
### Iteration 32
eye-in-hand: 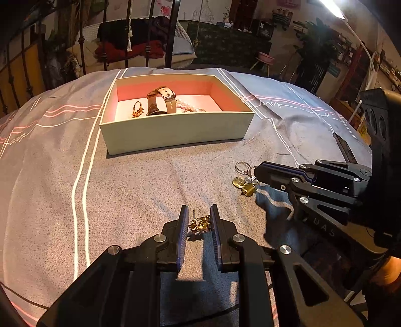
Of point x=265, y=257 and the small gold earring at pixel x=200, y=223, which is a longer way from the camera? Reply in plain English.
As for point x=265, y=257 and the small gold earring at pixel x=200, y=223, the farther away is the small gold earring at pixel x=200, y=223.

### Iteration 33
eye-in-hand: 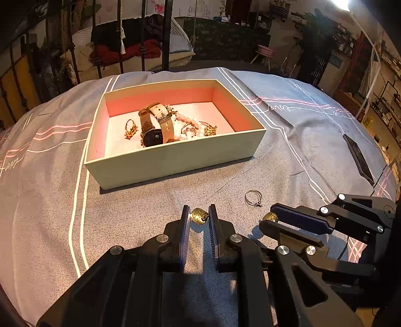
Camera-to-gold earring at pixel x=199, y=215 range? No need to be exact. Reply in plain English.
The distance between the lens and the gold earring at pixel x=199, y=215 is 121 millimeters.
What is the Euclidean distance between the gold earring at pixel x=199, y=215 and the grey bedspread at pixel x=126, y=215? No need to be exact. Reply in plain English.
The Euclidean distance from the gold earring at pixel x=199, y=215 to the grey bedspread at pixel x=126, y=215 measures 71 millimeters.
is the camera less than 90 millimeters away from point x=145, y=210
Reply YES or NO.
NO
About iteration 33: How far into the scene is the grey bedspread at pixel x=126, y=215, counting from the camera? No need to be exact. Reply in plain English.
The image puts the grey bedspread at pixel x=126, y=215 at a depth of 130 millimeters.
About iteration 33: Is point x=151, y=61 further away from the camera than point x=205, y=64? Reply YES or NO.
NO

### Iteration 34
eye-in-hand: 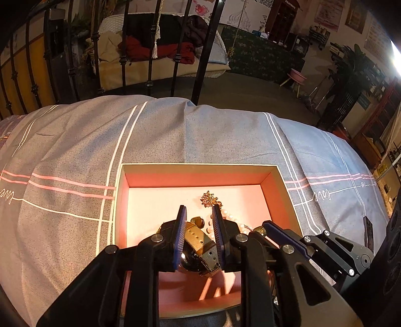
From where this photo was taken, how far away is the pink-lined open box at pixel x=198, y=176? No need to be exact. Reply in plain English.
The pink-lined open box at pixel x=198, y=176 sits 184 millimeters from the camera.
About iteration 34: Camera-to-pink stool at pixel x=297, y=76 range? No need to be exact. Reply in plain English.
Seen from the camera, the pink stool at pixel x=297, y=76 lies at a depth of 1853 millimeters.
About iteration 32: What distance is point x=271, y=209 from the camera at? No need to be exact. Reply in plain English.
From the lens, point x=271, y=209 is about 151 millimeters away.
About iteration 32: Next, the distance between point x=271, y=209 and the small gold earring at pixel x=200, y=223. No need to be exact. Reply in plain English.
The actual distance between point x=271, y=209 and the small gold earring at pixel x=200, y=223 is close to 83 millimeters.
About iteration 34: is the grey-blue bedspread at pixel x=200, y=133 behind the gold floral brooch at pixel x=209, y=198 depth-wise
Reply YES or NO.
YES
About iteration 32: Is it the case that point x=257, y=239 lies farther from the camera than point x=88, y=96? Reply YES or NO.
NO
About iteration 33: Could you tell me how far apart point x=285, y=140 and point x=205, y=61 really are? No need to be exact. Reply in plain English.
The actual distance between point x=285, y=140 and point x=205, y=61 is close to 2316 millimeters.
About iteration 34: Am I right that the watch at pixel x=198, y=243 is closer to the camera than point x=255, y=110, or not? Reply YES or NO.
YES
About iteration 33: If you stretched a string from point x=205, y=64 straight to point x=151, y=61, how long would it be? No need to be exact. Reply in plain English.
A string stretched from point x=205, y=64 to point x=151, y=61 would measure 1178 millimeters.
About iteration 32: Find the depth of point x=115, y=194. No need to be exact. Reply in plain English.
The range from the camera to point x=115, y=194 is 134 millimeters.
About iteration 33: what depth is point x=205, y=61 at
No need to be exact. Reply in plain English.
In camera coordinates, point x=205, y=61 has a depth of 1913 millimeters.
